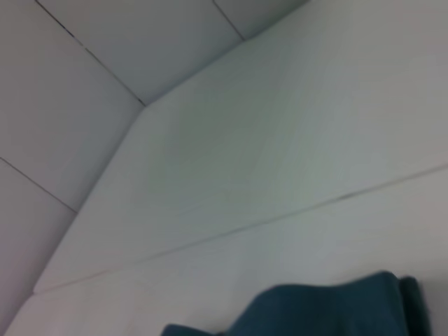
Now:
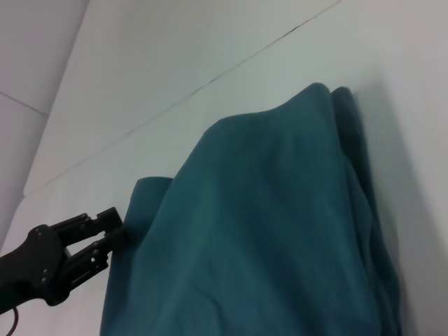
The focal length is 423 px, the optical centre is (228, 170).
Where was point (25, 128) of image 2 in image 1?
[51, 222]
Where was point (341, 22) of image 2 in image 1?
[403, 200]
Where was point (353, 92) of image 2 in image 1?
[419, 282]
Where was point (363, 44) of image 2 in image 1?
[429, 231]
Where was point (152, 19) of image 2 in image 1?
[200, 144]
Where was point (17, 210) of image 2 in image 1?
[23, 308]
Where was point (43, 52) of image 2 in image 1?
[87, 152]
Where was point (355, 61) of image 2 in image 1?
[420, 246]
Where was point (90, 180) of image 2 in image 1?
[109, 297]
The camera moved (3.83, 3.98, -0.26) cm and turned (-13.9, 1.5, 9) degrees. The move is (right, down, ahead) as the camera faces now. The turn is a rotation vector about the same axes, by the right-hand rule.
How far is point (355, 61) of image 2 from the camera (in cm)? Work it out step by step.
In image 1: (420, 246)
Lens distortion: small
Corrected for the turn = (420, 246) rotated by (13.9, -1.5, -9) degrees = (407, 113)
Shift in x = 407 - 355 = 52 px
Pixels from centre = 407 - 228 = 179 px
Depth = (focal length · move right - pixels from centre · move ahead) / shift = (423 · 3.83 - 179 · (-0.26)) / 52 = (1620.09 - (-46.54)) / 52 = 1666.63 / 52 = 32.1 cm
